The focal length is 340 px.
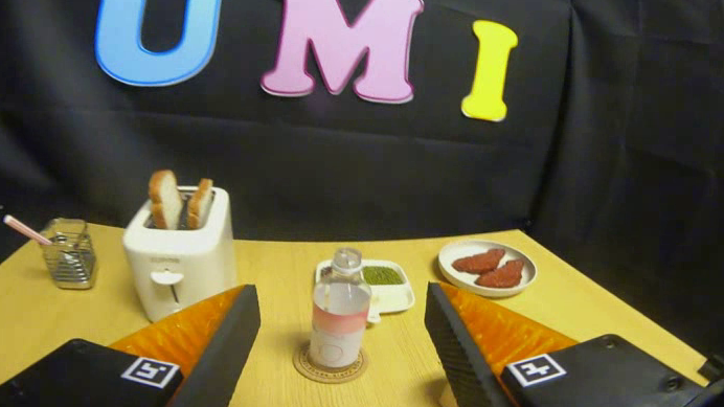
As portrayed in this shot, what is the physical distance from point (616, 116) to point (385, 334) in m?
0.992

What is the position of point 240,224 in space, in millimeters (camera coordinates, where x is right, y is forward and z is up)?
(-268, 728, -60)

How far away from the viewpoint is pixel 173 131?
0.601 m

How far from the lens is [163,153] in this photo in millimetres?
611

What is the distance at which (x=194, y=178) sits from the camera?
0.654m

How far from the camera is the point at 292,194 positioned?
2.446 feet

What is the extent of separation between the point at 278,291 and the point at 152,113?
462mm

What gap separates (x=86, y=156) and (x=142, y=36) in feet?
1.026

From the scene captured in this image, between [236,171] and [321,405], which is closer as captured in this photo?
[321,405]

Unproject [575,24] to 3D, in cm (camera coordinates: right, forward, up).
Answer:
(77.0, 86.7, 67.3)

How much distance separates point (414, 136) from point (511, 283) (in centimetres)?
44.8

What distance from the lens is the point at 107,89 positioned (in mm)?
513

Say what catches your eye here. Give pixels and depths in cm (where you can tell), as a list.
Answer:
- pale cup [449,400]
- wooden table [17,303]
- round coaster [332,375]: 35.9 cm
- white toaster [180,259]: 33.3 cm
- wire holder [69,253]
- clear bottle [339,312]

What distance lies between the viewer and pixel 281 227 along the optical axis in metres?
0.768

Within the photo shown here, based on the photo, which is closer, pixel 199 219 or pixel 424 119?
pixel 199 219

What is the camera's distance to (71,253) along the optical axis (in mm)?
368

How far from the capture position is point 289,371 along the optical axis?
0.355m

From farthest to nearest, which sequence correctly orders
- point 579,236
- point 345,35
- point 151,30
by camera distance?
1. point 579,236
2. point 345,35
3. point 151,30
